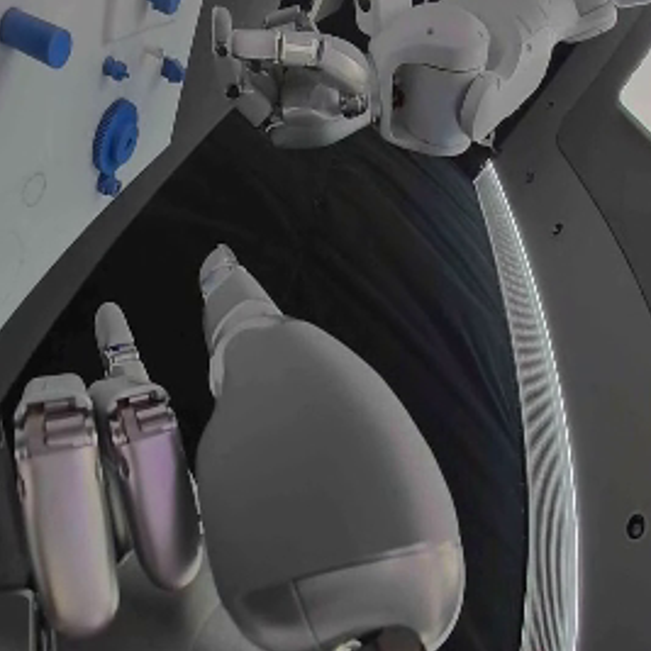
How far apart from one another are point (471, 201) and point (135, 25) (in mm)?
3172

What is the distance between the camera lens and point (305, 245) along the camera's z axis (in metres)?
1.093

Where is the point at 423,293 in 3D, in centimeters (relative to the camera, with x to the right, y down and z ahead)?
(43.7, -11.2, 146.9)

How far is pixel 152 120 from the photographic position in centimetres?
31.2

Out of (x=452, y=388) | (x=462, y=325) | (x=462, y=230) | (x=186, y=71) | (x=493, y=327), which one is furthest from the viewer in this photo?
(x=462, y=230)

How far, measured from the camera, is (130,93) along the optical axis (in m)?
0.240

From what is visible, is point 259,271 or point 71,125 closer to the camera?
point 71,125

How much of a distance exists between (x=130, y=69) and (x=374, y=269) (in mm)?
1129

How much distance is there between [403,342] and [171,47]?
1078 mm

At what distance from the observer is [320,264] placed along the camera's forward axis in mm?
1097

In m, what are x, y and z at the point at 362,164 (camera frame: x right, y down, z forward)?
(0.218, -0.669, 1.688)

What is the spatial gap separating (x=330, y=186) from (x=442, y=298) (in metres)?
0.681

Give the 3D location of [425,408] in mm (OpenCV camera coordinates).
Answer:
(361, 226, 1154)

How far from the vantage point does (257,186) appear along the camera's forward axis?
106.8 cm

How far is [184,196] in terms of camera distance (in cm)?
84.6

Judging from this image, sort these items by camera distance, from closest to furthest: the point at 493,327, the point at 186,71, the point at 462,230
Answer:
the point at 186,71 < the point at 493,327 < the point at 462,230

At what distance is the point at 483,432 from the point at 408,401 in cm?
50.9

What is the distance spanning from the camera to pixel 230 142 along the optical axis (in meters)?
1.088

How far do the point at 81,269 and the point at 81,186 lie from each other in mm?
109

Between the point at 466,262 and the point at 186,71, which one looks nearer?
the point at 186,71

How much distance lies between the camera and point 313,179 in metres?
1.311

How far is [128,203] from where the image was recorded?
0.363 metres

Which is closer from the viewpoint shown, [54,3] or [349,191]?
[54,3]
